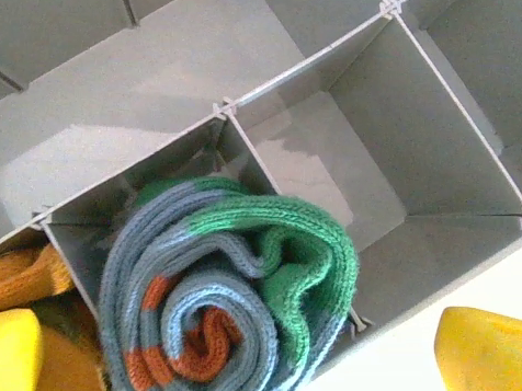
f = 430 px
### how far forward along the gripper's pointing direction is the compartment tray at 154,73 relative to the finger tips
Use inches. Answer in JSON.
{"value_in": 5.1}

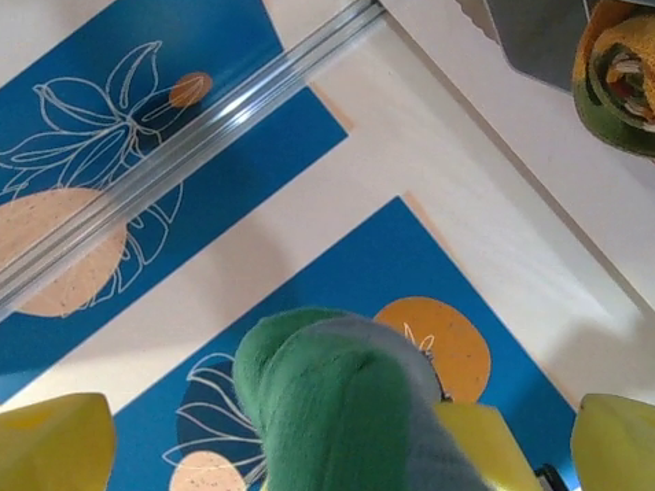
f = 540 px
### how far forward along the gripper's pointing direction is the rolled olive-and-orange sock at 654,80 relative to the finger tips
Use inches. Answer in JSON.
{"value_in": 5.2}

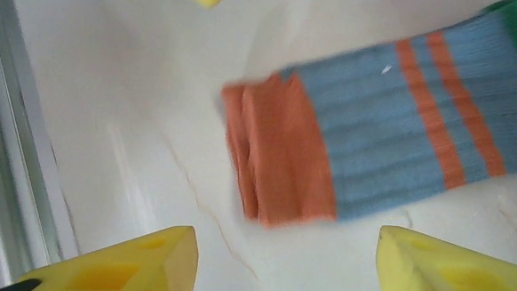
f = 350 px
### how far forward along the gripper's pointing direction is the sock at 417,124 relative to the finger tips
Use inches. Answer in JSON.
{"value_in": 3.9}

